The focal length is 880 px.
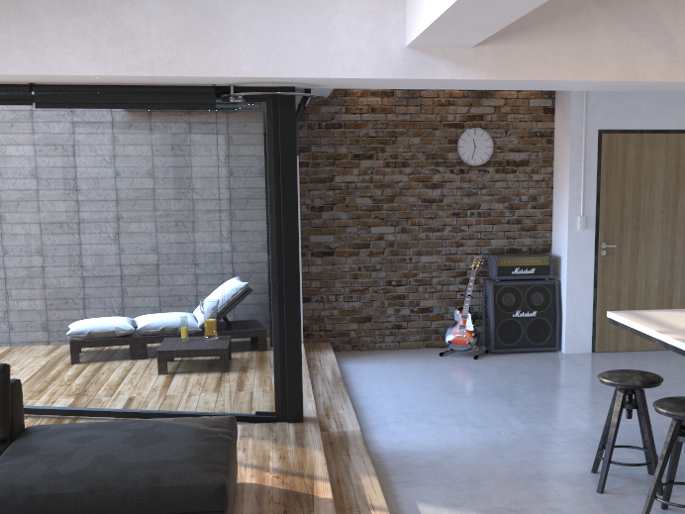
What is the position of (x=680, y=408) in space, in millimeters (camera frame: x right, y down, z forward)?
(1614, 721, 4058)

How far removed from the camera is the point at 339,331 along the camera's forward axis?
8594 mm

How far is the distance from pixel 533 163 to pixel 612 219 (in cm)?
96

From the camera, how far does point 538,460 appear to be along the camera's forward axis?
5251mm

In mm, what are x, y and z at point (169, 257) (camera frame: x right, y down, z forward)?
(-1074, 4, 5589)

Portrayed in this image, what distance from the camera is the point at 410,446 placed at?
5.59m

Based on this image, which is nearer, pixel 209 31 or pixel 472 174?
pixel 209 31

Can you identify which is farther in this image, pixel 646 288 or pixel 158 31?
pixel 646 288

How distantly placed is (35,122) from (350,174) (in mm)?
3410

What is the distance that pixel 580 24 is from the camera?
4.89 m

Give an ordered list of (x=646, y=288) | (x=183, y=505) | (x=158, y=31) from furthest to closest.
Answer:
1. (x=646, y=288)
2. (x=158, y=31)
3. (x=183, y=505)

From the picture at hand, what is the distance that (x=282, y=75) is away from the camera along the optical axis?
188 inches

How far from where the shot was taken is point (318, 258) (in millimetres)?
8505

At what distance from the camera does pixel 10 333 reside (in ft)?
19.3

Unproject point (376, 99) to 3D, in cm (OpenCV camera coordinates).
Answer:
(33, -148, 841)

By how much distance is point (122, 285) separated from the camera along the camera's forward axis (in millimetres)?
5677

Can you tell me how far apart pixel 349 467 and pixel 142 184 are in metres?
2.18

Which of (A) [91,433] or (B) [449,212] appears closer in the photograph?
(A) [91,433]

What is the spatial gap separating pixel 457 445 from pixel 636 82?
248cm

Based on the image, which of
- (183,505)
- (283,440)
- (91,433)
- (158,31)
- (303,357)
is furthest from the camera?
(303,357)

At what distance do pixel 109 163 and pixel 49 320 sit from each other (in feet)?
3.61

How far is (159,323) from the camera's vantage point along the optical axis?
5.65m

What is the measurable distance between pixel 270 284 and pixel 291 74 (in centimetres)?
134
